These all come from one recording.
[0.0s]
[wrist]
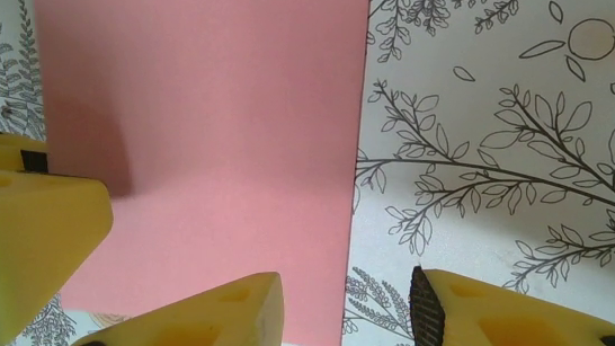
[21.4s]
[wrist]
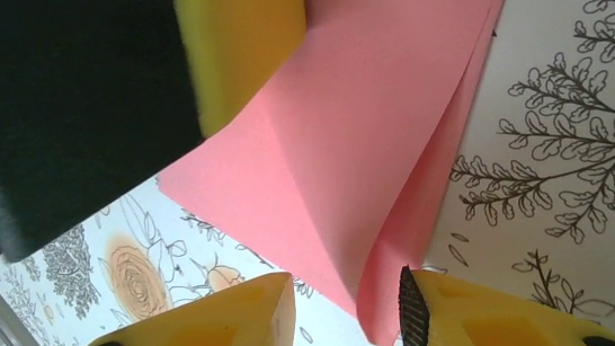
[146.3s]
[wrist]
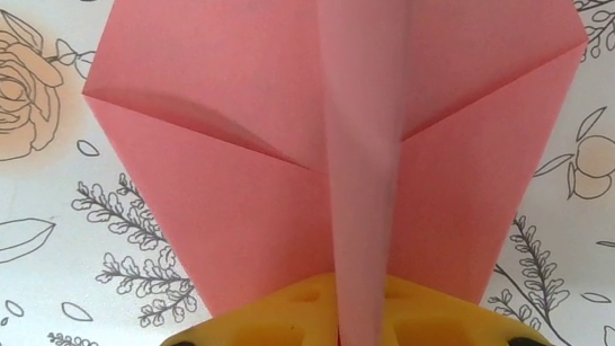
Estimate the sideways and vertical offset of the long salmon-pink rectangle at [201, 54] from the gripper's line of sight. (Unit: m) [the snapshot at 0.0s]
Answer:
0.043m left and 0.035m up
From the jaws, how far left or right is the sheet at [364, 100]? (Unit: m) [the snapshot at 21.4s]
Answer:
0.004m right
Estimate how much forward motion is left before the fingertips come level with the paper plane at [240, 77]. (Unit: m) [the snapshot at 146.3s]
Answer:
0.008m
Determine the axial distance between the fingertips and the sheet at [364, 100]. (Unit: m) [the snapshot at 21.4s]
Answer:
0.024m
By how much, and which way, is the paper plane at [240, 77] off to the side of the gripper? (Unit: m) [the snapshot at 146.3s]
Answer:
0.020m left
